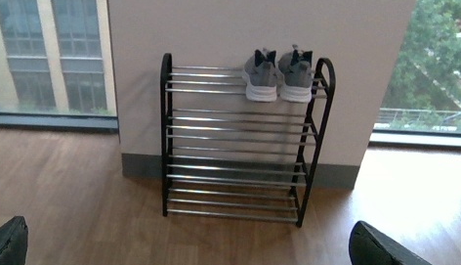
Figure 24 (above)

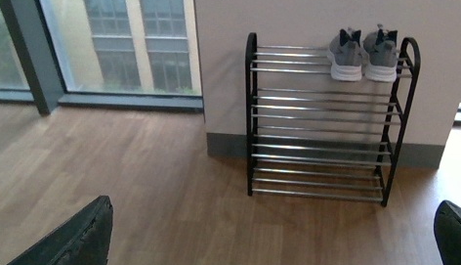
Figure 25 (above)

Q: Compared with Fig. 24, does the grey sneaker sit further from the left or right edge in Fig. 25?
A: left
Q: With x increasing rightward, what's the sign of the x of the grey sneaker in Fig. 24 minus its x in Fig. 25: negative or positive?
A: negative
